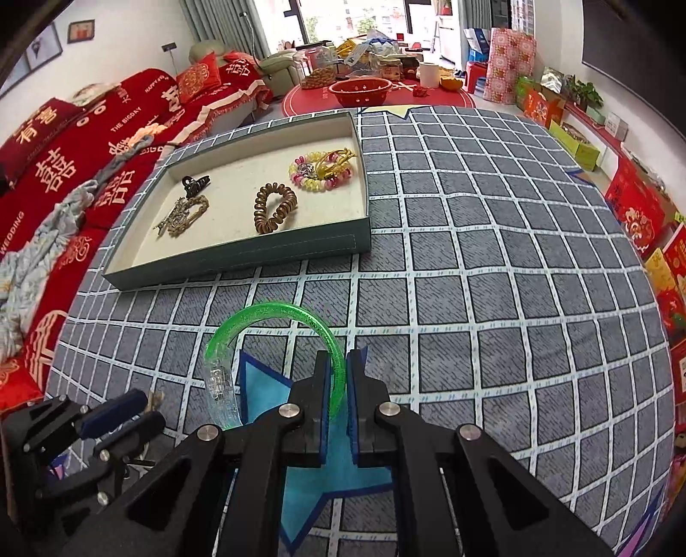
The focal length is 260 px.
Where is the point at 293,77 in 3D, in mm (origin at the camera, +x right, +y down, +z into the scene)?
(-372, -1915, 1745)

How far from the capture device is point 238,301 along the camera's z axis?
19.4cm

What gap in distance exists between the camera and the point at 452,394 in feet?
0.44

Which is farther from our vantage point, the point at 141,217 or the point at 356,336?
the point at 141,217

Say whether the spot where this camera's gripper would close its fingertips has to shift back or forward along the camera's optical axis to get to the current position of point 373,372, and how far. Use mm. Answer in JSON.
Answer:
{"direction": "forward", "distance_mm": 21}

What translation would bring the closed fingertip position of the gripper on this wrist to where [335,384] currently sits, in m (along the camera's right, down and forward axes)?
(-0.001, 0.007, -0.009)

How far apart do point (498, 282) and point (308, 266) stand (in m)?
0.14

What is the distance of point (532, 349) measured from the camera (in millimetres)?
134

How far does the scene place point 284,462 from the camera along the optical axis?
6.4 cm

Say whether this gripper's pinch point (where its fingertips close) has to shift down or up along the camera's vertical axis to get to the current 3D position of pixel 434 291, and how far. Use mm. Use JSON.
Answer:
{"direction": "up", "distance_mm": 37}

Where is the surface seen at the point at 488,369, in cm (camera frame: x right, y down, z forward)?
(9.2, 4.7, 13.6)

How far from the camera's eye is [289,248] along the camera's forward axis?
189 mm

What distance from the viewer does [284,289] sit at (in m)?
0.19

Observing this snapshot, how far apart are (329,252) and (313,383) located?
4.66 inches

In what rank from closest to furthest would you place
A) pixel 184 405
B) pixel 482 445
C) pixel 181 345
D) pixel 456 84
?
pixel 482 445 → pixel 184 405 → pixel 181 345 → pixel 456 84

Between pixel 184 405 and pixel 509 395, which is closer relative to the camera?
pixel 509 395

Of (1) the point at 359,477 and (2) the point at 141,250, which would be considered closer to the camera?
(1) the point at 359,477

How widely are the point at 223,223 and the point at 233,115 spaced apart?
170.4 cm

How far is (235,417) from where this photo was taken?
0.364 feet

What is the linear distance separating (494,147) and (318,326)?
31.7cm

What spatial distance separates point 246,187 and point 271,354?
0.658 feet

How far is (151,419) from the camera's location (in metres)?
0.11

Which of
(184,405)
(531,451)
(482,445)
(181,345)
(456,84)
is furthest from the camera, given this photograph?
(456,84)

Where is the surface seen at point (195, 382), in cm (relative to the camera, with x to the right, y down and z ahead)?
(-10.2, 6.6, 16.5)

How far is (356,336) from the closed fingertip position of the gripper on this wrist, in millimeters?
38

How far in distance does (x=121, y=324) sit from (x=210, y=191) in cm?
19.1

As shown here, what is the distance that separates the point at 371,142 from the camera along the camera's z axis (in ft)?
0.94
